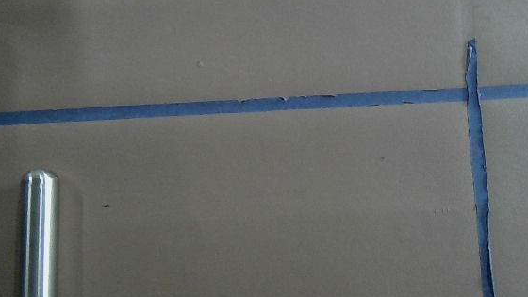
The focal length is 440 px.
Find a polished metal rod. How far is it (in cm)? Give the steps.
Location: (36, 286)
Opposite edges: (19, 283), (54, 284)
Span in the image = √((54 - 19)² + (284 - 283)²) = 35 px
Actual span ≈ 2.2 cm
Depth = focal length · actual span / span in the image = 440 · 2.2 / 35 = 27.7 cm
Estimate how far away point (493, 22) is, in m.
0.315
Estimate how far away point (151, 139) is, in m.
0.314
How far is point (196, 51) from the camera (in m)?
0.318
